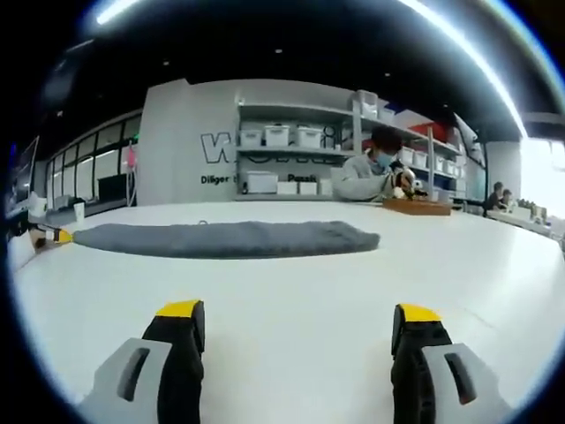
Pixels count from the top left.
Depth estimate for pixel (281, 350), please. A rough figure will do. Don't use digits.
Eleven centimetres.
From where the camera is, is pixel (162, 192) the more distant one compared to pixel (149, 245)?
Yes.
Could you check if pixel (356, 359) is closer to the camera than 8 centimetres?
No.
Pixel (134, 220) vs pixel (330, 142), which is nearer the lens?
Pixel (134, 220).
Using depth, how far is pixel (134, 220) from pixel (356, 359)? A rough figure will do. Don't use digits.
Seventy-five centimetres.
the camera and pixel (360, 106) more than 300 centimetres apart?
No.
